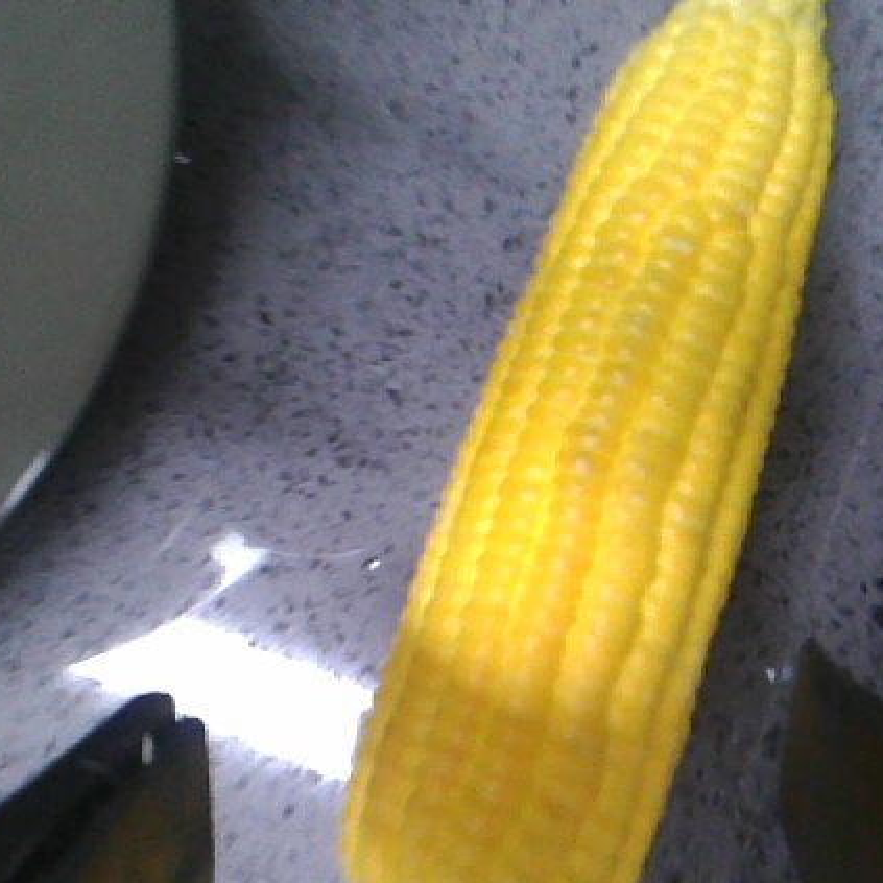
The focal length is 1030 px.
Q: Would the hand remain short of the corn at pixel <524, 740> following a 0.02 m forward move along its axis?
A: Yes
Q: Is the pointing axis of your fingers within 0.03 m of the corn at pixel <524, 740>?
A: Yes
